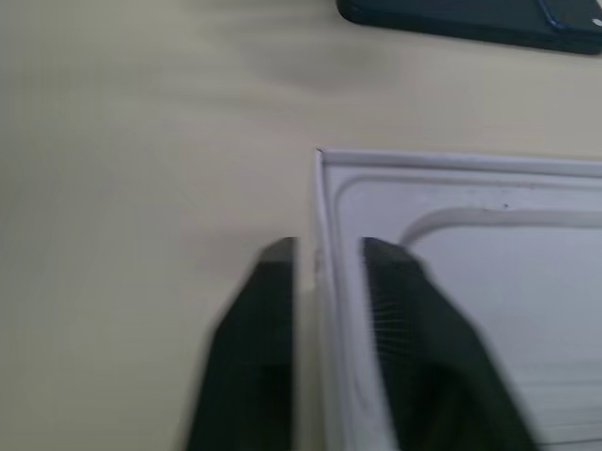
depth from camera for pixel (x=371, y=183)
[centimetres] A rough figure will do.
12

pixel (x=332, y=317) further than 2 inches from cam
yep

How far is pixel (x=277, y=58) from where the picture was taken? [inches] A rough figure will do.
7

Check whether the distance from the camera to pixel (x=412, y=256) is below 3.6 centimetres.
nope

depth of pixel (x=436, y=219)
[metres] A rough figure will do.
0.12

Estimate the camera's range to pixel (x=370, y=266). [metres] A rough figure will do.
0.08

